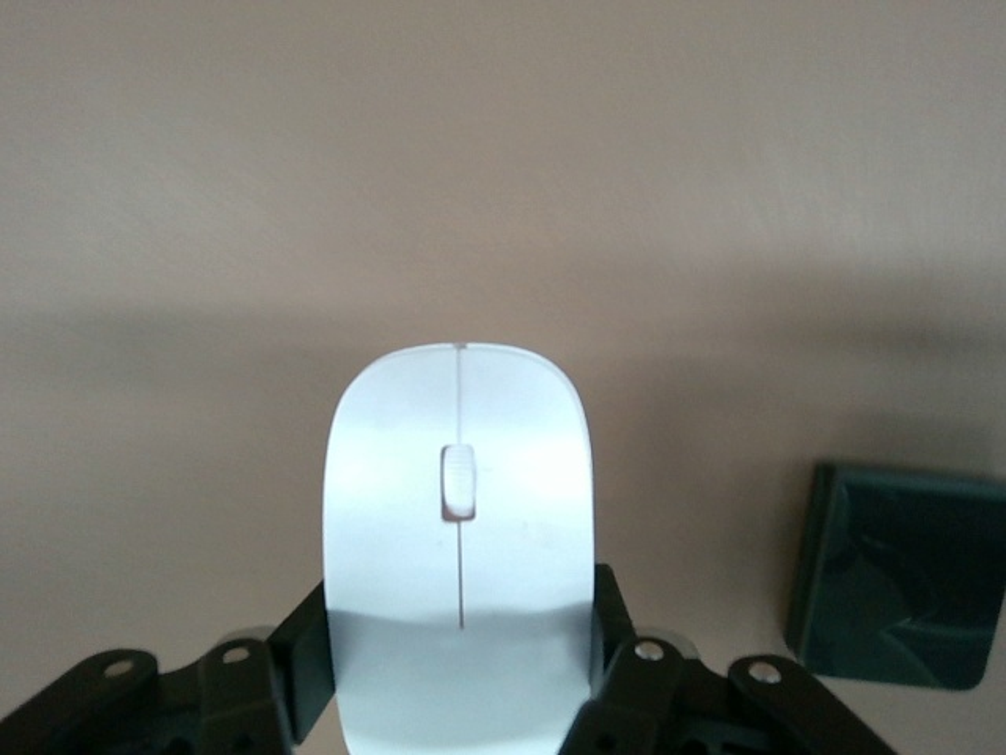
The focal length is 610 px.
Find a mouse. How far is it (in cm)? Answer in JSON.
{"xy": [459, 515], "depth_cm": 12.3}
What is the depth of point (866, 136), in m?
0.21
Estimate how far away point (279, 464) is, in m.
0.24
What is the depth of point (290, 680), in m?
0.11
